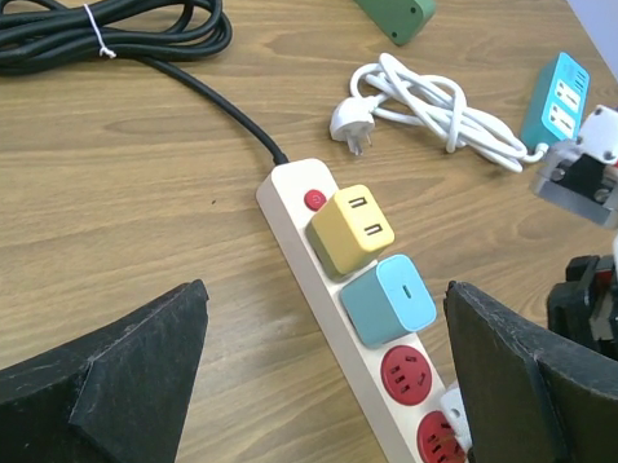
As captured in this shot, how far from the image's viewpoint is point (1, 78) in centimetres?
31.3

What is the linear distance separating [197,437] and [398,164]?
0.865 feet

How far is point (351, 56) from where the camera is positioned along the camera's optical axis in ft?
1.508

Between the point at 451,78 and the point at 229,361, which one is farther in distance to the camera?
the point at 451,78

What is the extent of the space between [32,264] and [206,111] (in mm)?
154

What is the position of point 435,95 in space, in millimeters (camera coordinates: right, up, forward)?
(112, 120, 440)

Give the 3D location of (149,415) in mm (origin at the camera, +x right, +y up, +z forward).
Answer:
(-34, -39, 109)

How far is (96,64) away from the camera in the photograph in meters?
0.344

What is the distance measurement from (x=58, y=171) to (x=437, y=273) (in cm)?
27.0

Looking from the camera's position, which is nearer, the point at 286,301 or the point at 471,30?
the point at 286,301

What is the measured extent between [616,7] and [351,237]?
693 mm

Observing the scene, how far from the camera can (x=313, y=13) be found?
1.520ft

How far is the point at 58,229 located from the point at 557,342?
0.890 ft

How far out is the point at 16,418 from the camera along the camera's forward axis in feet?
0.218

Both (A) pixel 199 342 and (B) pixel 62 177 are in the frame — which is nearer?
(A) pixel 199 342

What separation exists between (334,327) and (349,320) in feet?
0.048

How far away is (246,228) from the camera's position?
339 millimetres

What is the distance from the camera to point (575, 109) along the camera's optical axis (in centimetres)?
53.8

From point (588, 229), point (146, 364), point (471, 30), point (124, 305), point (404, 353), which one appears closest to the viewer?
point (146, 364)

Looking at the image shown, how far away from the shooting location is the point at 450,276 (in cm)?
39.6

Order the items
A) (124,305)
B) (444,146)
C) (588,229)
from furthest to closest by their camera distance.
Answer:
(588,229)
(444,146)
(124,305)

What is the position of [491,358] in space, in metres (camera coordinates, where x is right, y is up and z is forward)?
(0.039, -0.027, 0.105)

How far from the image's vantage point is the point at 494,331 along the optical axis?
0.334ft
